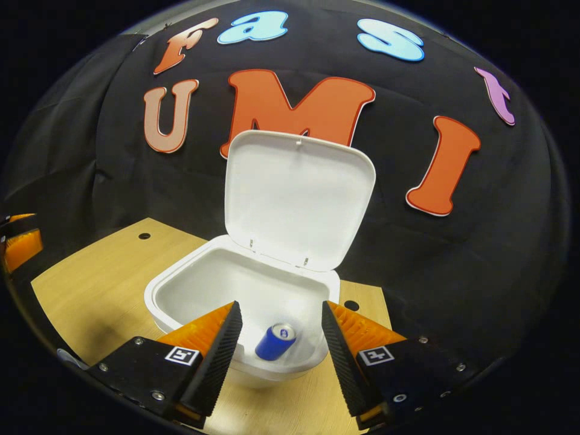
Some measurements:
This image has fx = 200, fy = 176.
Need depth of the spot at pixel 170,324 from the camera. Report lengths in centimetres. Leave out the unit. 11.9
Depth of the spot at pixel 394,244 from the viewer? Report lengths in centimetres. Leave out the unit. 45.2
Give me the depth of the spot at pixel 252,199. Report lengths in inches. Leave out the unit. 10.0
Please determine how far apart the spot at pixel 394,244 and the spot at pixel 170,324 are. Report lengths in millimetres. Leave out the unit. 505
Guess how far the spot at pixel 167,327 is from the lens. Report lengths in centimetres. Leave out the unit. 12.1
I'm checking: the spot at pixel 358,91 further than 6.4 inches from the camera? yes
